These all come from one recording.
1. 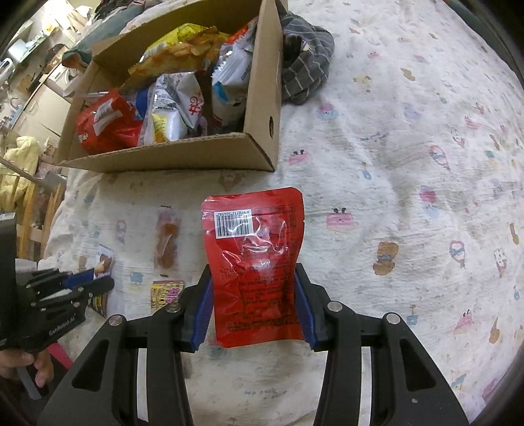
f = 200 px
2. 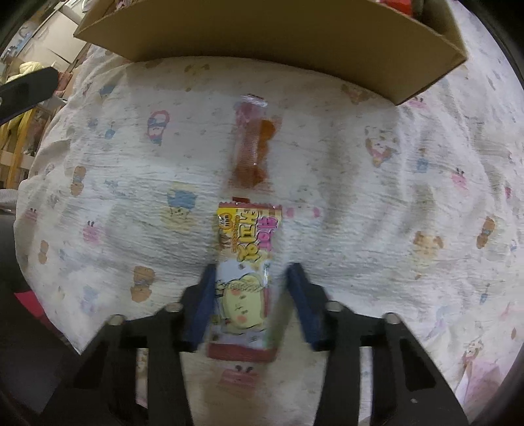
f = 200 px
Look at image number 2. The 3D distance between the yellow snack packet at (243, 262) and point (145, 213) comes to 7.2 centimetres.
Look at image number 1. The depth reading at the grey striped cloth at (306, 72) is 16.9 centimetres.
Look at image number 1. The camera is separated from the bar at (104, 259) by 20.2 centimetres.
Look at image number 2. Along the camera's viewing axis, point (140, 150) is 12.6 centimetres out.
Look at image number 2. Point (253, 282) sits 10.0 centimetres from the camera.
